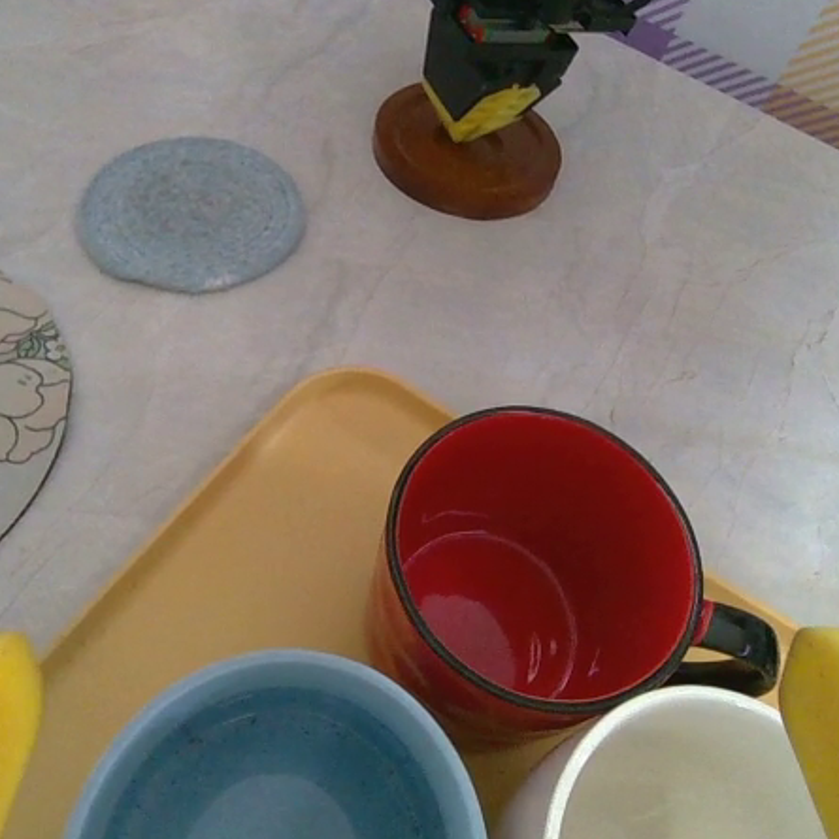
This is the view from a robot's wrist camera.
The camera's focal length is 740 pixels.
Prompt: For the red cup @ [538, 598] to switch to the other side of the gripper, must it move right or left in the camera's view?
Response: Left

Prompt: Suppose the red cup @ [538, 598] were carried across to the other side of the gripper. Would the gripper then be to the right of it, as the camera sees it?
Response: Yes

